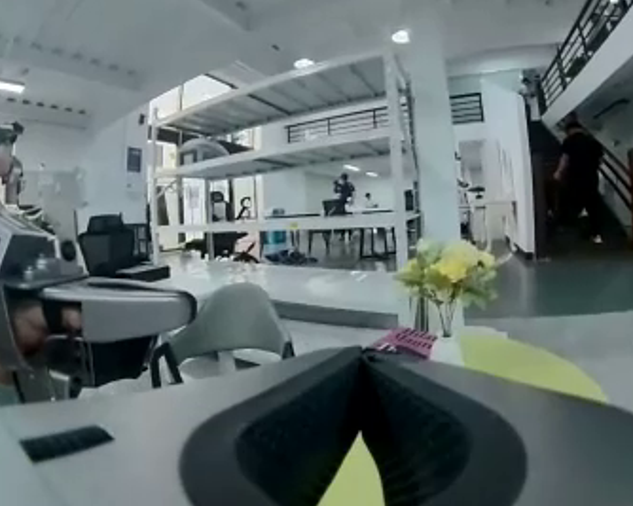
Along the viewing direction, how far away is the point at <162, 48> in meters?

2.5 m

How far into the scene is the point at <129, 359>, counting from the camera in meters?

0.2 m

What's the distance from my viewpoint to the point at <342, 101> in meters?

1.9 m

